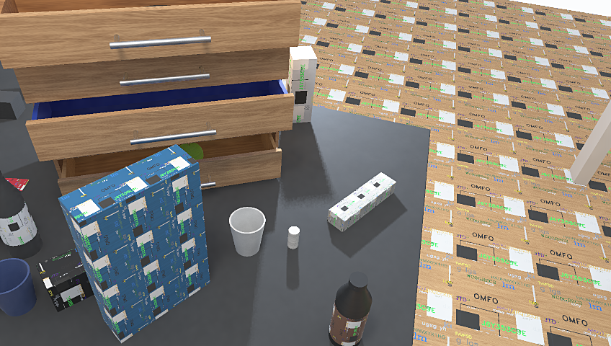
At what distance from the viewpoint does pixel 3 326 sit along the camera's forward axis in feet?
2.689

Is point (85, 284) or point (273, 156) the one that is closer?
point (85, 284)

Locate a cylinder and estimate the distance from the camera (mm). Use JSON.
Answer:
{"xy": [293, 237], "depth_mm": 973}

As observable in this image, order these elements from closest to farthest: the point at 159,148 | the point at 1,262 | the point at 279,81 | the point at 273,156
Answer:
the point at 1,262
the point at 279,81
the point at 273,156
the point at 159,148

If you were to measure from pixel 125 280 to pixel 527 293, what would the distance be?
74.25 inches

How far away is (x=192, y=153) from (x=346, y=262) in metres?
0.439

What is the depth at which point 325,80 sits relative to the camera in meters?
3.342

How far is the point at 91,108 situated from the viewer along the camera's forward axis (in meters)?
0.982

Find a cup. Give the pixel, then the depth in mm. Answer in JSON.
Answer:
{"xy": [247, 223], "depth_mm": 985}

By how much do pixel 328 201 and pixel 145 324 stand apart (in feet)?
1.579

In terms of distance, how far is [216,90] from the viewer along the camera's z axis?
1.049m

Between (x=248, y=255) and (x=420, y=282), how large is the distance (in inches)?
52.12

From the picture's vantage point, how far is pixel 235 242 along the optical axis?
95.5 centimetres

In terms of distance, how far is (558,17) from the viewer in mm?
4569

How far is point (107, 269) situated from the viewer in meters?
0.695

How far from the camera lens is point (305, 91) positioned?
4.185ft

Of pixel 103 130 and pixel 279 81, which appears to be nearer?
pixel 103 130

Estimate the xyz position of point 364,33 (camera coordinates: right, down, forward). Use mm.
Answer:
(498, -1169, 3969)

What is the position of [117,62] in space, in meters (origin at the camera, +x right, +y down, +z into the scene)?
(-0.327, -0.192, 0.824)
